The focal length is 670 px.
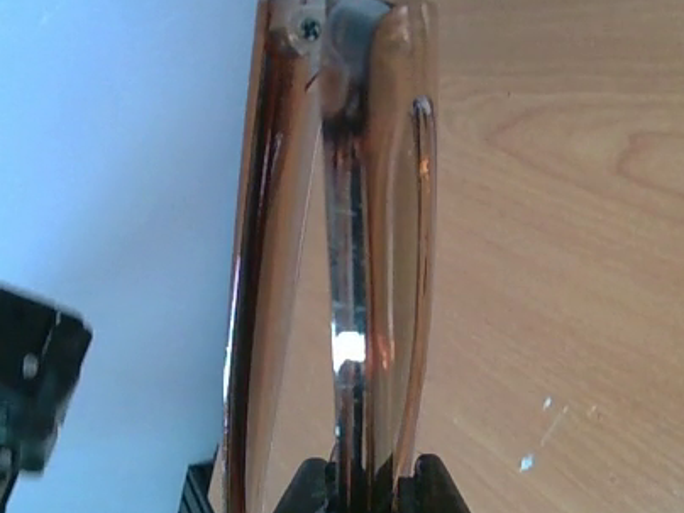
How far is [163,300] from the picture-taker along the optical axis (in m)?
0.776

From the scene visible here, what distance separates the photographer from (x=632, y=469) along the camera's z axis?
0.317m

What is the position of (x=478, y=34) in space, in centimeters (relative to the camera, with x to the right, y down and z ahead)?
(9.3, -15.2, 44.9)

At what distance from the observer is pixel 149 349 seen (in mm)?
789

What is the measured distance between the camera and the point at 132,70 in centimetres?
68.3

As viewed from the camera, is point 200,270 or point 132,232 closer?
point 132,232

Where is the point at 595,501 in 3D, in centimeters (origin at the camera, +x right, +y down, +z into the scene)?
(12.9, 12.5, 33.3)

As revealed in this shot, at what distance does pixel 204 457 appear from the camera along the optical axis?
871 millimetres

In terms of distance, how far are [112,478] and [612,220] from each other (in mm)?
707

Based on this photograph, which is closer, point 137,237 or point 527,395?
point 527,395

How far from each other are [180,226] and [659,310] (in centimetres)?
55.9

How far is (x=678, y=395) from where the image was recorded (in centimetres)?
30.0

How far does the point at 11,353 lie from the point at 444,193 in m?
0.289

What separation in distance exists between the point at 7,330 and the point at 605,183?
30.5cm

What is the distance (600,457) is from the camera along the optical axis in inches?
13.10

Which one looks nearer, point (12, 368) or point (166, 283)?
point (12, 368)

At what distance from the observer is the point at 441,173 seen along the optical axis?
469mm

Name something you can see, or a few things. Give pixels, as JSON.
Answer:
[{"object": "sunglasses", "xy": [344, 241]}]
